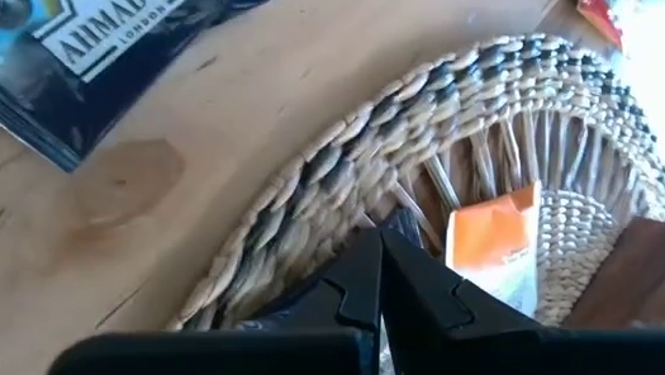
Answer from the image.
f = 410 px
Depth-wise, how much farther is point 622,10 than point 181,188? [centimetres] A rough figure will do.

10

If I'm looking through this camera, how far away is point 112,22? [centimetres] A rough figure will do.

8

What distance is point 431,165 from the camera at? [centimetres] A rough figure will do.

14

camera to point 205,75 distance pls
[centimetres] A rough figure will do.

10

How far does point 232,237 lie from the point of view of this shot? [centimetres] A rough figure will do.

11

